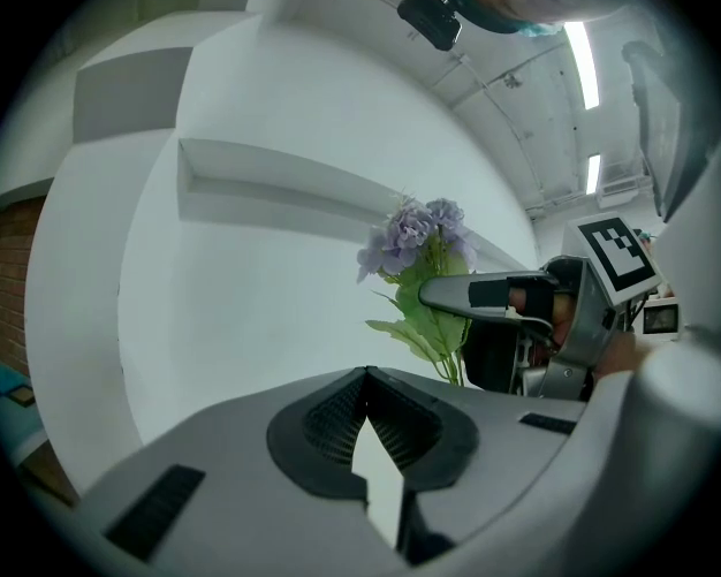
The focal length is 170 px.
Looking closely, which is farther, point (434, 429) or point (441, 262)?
point (441, 262)

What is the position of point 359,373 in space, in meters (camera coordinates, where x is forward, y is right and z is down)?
(0.100, 0.000, 0.052)

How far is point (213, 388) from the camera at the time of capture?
22.8cm

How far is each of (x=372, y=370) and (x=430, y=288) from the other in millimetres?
82

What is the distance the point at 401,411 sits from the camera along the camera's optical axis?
2.97 inches

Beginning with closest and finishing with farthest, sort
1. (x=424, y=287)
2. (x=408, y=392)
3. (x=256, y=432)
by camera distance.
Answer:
(x=256, y=432) < (x=408, y=392) < (x=424, y=287)

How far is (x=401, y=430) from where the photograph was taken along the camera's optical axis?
7.5 cm

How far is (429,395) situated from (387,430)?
0.130 feet

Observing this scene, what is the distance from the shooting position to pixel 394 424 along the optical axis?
8.0 centimetres

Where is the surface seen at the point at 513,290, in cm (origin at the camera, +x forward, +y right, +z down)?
(9.7, 10.4, 0.2)

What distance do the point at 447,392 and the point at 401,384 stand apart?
0.079ft

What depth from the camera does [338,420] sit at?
0.078 m

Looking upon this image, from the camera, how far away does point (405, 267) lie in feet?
0.513

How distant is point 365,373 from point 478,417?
0.065m

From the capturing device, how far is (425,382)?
8.5cm

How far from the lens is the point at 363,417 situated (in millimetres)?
101

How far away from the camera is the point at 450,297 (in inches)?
4.87

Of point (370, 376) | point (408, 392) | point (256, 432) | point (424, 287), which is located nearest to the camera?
point (256, 432)

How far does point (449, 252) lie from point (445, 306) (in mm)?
59

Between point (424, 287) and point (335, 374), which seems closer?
point (335, 374)

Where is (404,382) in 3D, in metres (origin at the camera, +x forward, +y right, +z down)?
(0.086, 0.024, 0.051)

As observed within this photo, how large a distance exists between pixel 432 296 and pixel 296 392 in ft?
0.387
